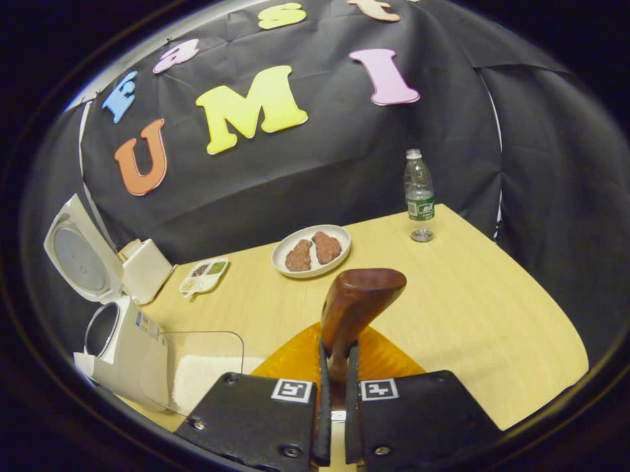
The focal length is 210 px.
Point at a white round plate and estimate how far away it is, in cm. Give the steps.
Pixel: (331, 230)
Edge pixels: (272, 264), (349, 239)
Apparent span = sqrt((349 - 272)^2 + (264 - 239)^2) = 81 px
Physical span: about 20.2 cm
Distance = focal length * physical span / apparent span = 210 * 20.2 / 81 = 52.4 cm
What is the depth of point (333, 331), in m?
0.094
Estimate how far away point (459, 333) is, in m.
0.232
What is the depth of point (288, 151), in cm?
60.3
